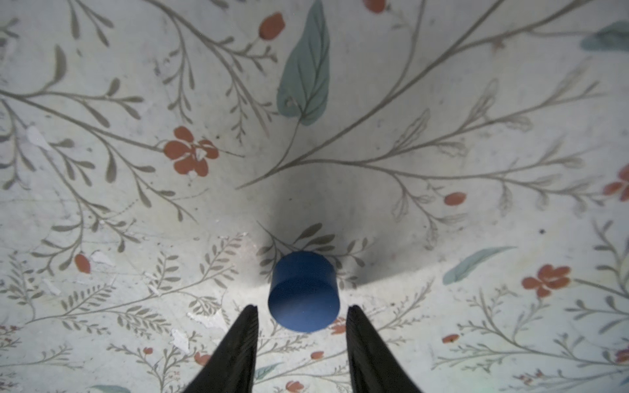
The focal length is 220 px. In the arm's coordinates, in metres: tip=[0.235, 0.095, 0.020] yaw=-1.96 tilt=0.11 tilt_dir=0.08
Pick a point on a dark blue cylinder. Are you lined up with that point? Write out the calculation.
Dark blue cylinder: pixel (304, 303)
Spot straight below the gripper: (300, 317)
Offset right in the picture ≈ 0.002 m
Offset up in the picture ≈ 0.011 m
Picture right, in the arm's axes = (cos(yaw), sin(yaw)) = (cos(-1.96), sin(-1.96)) = (-0.379, -0.925)
Picture up, in the arm's axes = (-sin(yaw), cos(yaw)) = (0.925, -0.379)
Move = offset right × picture right + offset up × picture up = 0.002 × (-0.379, -0.925) + 0.011 × (0.925, -0.379) = (0.009, -0.006) m
Goal = tip + move = (0.235, 0.095) + (0.009, -0.006) = (0.244, 0.089) m
Length of the move = √(0.009² + (-0.006)²) = 0.011 m
Lined up (within 0.02 m)? 0.011 < 0.02, so yes
